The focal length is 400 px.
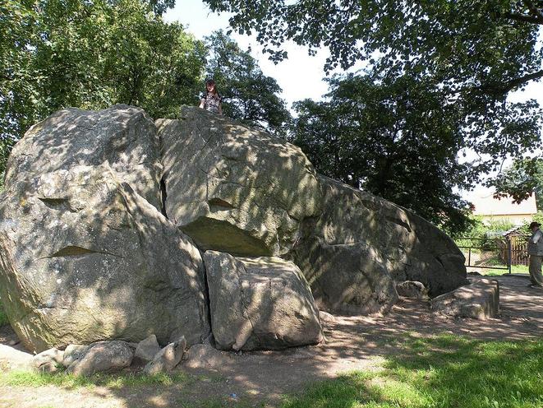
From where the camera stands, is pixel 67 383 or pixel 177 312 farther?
pixel 177 312

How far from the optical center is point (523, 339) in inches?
234

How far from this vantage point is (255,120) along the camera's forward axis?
19.2 meters

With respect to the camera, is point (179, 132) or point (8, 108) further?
point (8, 108)

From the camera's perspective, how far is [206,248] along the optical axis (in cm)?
762

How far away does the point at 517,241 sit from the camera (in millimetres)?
21842

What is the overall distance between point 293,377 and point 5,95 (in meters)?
10.7

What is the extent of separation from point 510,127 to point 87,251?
11.9 meters

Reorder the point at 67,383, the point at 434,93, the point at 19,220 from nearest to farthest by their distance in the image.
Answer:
the point at 67,383
the point at 19,220
the point at 434,93

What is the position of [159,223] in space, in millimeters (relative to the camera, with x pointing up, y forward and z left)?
(-303, 6205, 1752)

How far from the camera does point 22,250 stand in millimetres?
5332

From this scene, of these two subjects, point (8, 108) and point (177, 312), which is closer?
point (177, 312)

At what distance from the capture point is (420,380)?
4.41m

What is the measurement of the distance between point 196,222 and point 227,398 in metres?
3.56

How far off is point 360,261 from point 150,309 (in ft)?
14.1

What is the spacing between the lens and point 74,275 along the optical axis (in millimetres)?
5267

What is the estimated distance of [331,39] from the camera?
10.9 metres

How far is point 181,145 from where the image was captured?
8.13 meters

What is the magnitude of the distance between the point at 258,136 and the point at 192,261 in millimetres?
3148

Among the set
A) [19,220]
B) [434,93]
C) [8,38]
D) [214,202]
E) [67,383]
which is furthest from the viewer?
[434,93]

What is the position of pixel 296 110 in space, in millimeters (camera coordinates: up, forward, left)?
(4248, 18032, -1160)

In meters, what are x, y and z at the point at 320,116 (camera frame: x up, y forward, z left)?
(3.63, 16.44, -2.05)

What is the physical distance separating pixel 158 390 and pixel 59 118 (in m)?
5.96
